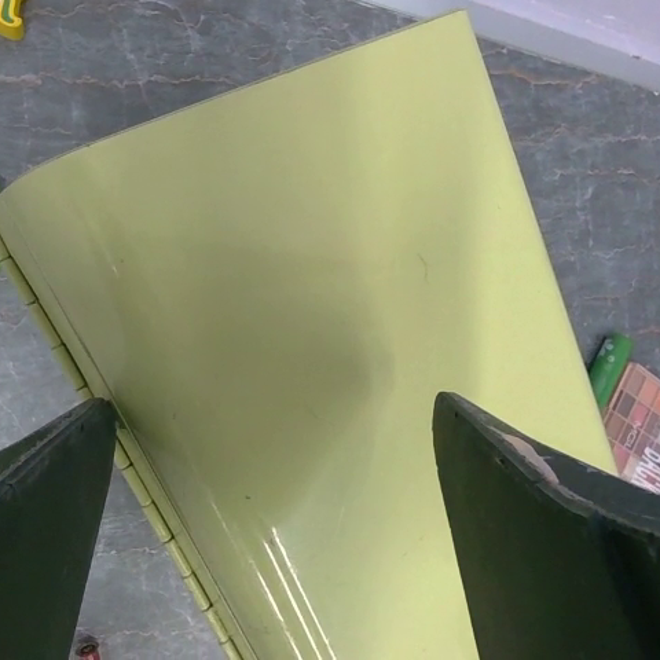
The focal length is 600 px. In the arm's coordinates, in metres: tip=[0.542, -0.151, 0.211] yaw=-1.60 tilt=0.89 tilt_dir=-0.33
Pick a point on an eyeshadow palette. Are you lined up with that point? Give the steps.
Eyeshadow palette: at (657, 426)
Going straight down, the gripper lands at: (271, 405)
Gap right in the picture ≈ 0.392 m
Gap up in the picture ≈ -0.073 m
Picture right, in the arm's axes = (cos(yaw), sin(yaw)) = (cos(-1.60), sin(-1.60)) = (-0.029, -1.000)
Picture up, in the arm's axes = (-sin(yaw), cos(yaw)) = (1.000, -0.029)
Move = gap right * picture right + gap up * picture up = 0.392 * (-0.029, -1.000) + (-0.073) * (1.000, -0.029) = (-0.084, -0.390) m
Target = tip + move = (0.542, -0.151) + (-0.084, -0.390) = (0.458, -0.541) m
Length of the move = sqrt((-0.084)^2 + (-0.390)^2) = 0.399 m
Lined up (within 0.02 m)? 0.399 >= 0.02, so no
